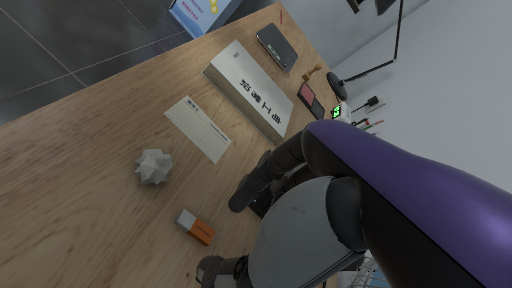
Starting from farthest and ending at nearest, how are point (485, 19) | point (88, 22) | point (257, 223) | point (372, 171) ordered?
1. point (88, 22)
2. point (485, 19)
3. point (257, 223)
4. point (372, 171)

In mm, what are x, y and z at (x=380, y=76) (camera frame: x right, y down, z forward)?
(624, -338, 1190)

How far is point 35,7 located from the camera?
1069 mm

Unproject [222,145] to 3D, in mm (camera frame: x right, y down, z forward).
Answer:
(-65, 3, 463)

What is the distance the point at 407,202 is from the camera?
3.59 inches

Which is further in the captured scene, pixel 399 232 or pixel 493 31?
pixel 493 31

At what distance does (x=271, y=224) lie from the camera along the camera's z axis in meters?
0.14

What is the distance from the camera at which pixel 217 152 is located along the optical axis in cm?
44.6

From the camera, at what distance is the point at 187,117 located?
0.43 m

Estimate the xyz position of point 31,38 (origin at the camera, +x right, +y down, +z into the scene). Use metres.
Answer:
(-0.947, -0.445, 1.001)

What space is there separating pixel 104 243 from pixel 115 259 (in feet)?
0.07

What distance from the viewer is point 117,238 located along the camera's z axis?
27.7 centimetres

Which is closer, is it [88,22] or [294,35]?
[294,35]

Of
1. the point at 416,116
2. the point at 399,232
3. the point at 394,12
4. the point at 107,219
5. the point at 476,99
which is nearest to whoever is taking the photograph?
the point at 399,232

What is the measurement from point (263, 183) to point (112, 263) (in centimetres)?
19.0

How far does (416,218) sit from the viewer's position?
85 millimetres

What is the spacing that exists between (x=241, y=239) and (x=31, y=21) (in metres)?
1.33

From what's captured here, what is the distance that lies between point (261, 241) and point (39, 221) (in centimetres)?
24.0

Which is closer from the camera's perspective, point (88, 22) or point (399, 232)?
point (399, 232)

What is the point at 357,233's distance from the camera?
0.11 meters

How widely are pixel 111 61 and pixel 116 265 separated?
4.112 ft

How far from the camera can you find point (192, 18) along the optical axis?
1.74 m

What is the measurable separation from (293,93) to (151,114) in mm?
537
